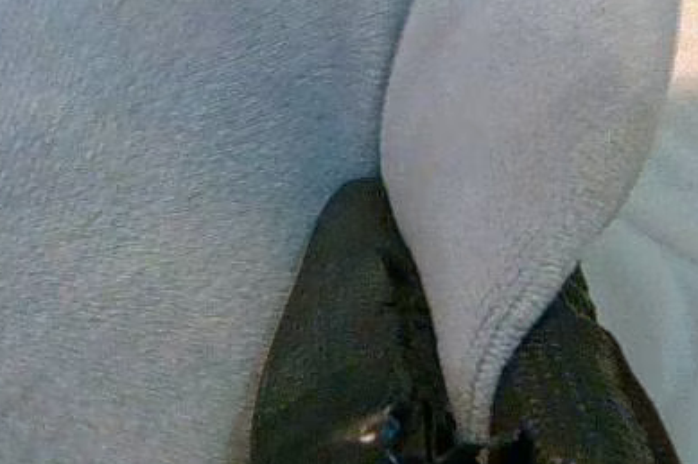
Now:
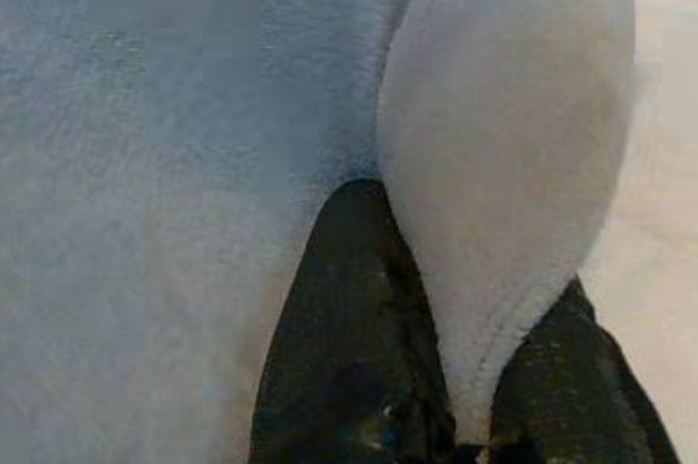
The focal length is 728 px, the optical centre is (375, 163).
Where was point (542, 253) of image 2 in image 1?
moved
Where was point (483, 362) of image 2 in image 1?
moved
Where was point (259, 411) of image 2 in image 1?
on the gripper
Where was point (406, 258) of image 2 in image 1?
on the gripper
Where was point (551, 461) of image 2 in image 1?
on the gripper
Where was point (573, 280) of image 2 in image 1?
on the gripper
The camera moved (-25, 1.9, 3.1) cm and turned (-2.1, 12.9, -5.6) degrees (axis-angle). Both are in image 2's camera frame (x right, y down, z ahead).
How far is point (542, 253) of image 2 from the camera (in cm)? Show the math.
Same point in image 1: it moved, so can't triangulate
Estimated depth ≈ 6.6 cm
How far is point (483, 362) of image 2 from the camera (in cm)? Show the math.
Same point in image 1: it moved, so can't triangulate
Estimated depth ≈ 6.3 cm
